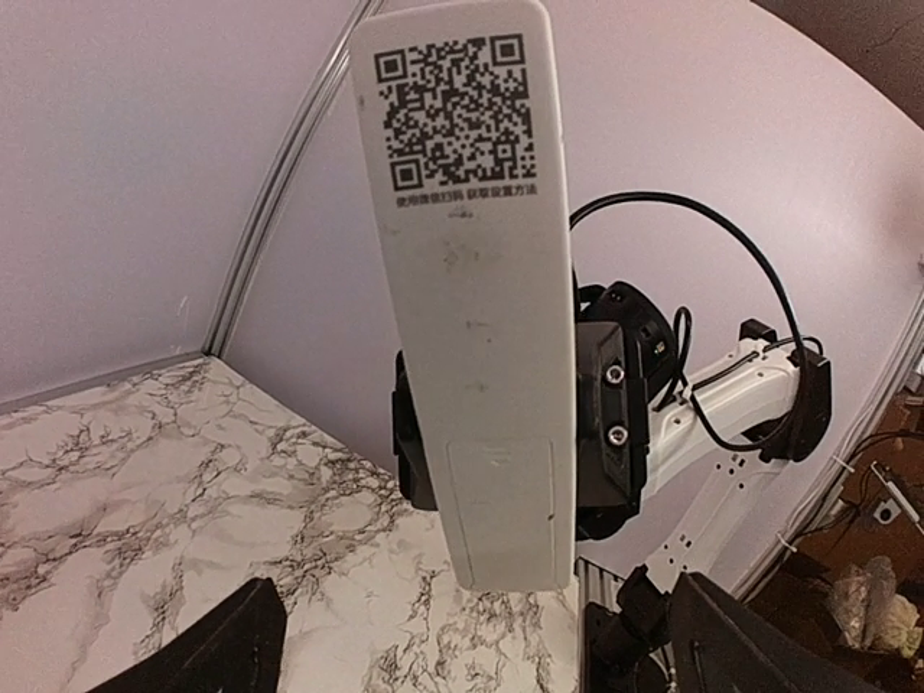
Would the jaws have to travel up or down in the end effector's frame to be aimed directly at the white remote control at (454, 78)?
up

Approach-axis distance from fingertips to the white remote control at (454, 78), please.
0.022 m

